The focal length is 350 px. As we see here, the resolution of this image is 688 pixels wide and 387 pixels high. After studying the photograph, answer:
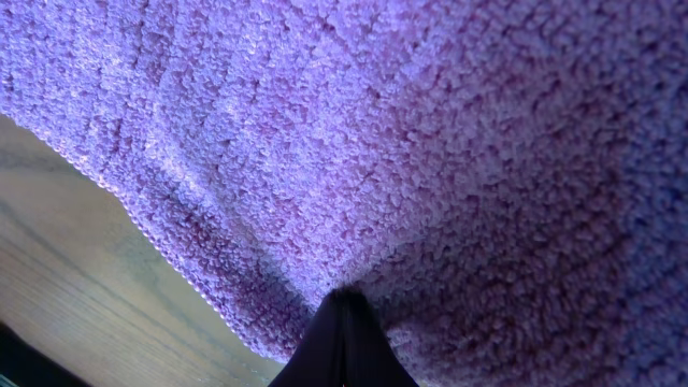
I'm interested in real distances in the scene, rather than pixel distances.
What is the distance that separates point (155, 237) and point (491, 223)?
0.099 metres

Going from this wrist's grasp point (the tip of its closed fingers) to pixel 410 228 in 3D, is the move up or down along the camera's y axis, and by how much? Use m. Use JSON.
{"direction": "up", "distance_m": 0.026}

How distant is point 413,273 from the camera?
0.280ft

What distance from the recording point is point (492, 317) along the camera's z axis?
3.21 inches

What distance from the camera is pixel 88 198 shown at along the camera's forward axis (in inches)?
4.99

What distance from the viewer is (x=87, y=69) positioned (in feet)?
0.311

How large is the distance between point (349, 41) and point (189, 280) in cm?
9.1

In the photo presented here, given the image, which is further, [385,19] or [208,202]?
[208,202]

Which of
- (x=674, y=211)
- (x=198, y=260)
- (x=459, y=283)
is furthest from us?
(x=198, y=260)

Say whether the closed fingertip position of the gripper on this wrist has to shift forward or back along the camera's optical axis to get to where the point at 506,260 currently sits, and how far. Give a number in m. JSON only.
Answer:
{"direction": "back", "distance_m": 0.018}

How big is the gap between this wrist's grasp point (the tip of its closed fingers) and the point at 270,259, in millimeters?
26

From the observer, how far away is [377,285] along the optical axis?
0.292 ft

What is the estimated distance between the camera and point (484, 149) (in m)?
0.068

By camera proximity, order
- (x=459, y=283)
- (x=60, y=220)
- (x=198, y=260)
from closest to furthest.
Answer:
(x=459, y=283) < (x=198, y=260) < (x=60, y=220)

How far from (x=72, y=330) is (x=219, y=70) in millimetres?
205

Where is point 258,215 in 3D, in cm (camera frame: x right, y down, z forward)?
(-2.3, 0.6, 9.5)

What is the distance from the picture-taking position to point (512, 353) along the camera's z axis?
8.2 cm

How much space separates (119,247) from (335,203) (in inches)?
3.94

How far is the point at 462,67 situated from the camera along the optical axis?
0.203ft

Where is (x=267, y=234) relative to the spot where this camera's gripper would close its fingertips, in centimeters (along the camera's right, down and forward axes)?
(-2.0, -2.3, 0.3)

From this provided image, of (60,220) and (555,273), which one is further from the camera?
(60,220)

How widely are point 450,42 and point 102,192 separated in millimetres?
122

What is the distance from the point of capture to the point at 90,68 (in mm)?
94

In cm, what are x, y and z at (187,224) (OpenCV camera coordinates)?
(-4.7, 1.0, 10.6)

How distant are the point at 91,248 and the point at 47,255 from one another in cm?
4.2

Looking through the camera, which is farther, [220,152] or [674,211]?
[220,152]

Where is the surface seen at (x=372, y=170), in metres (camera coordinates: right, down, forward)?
(0.007, -0.005, 0.078)
